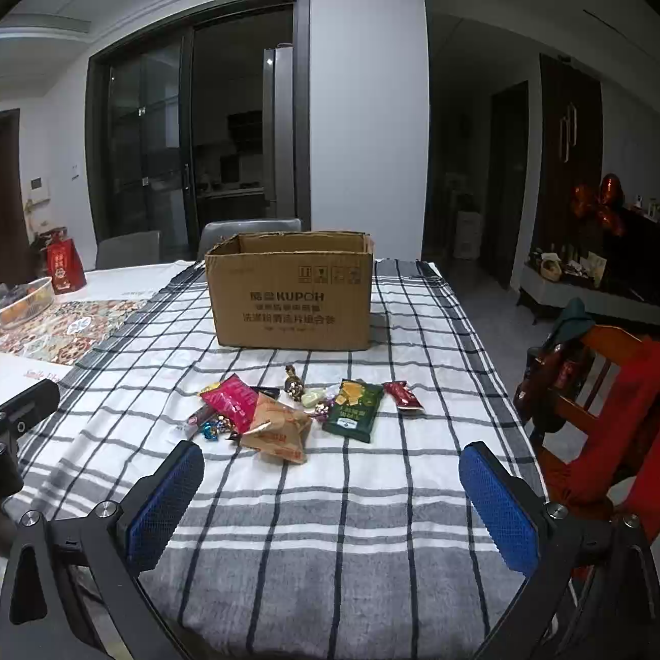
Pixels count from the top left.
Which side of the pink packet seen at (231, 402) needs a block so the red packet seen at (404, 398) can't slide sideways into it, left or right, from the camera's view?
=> right
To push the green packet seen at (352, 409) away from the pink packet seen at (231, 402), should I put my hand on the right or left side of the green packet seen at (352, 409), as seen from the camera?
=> left
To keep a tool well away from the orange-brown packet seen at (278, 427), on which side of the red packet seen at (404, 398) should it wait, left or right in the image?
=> right
